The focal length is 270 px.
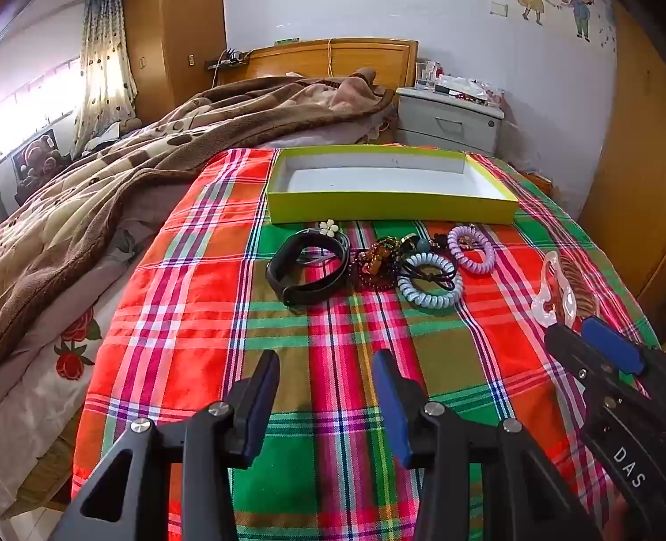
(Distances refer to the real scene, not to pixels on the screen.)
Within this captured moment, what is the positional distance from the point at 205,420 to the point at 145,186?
1.544 feet

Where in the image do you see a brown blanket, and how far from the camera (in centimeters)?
(108, 182), 50.9 centimeters

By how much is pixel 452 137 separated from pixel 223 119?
0.862m

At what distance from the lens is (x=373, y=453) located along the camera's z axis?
0.113 metres

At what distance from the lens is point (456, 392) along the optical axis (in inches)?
5.34

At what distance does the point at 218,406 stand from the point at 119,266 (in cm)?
42.4

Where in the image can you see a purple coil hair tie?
[471, 252]

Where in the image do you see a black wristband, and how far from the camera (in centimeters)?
(303, 270), 20.9 centimeters

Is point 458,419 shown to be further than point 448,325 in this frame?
No

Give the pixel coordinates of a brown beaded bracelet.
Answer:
(376,266)

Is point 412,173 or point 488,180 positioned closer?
point 488,180

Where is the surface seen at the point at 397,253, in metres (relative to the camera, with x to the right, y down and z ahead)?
(0.047, -0.013, 0.196)

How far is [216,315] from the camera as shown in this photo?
177 millimetres

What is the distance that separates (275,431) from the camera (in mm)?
120

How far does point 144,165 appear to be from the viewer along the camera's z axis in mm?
489

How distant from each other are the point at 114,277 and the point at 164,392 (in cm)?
34.1

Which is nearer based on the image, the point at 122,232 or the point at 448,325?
the point at 448,325

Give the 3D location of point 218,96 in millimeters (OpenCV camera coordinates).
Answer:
(-587, -930, 1123)

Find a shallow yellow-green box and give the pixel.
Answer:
(391, 213)

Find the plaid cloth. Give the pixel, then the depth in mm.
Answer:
(241, 319), 177 mm

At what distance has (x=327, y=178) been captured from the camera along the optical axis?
336 millimetres

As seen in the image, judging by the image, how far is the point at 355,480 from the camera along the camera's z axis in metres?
0.102

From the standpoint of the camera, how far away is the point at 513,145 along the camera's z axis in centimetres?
93.0
